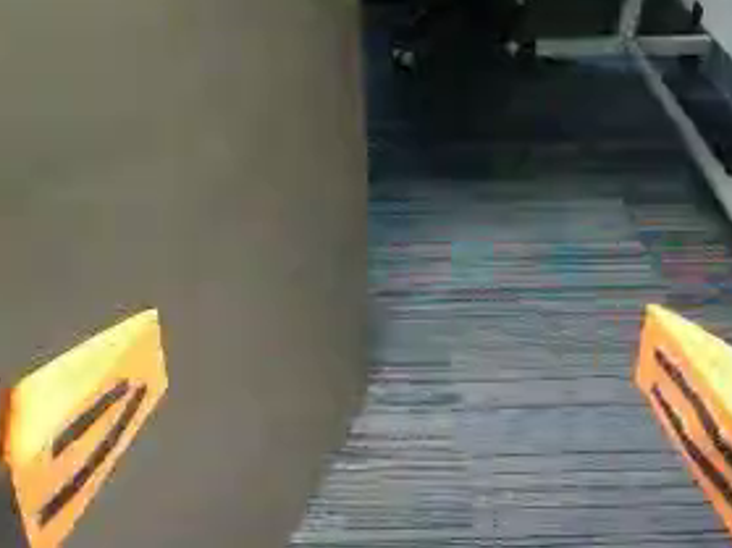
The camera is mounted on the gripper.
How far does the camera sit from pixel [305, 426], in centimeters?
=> Somewhere near 93.6 centimeters.
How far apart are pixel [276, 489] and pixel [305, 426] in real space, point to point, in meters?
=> That's roughly 0.088 meters.
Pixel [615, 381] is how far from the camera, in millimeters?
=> Looks like 1176 millimeters.
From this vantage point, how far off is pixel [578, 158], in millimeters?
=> 1589 millimeters.
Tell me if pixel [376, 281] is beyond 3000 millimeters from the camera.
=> no
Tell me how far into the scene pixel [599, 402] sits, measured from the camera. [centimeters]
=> Depth: 115.1 centimeters.
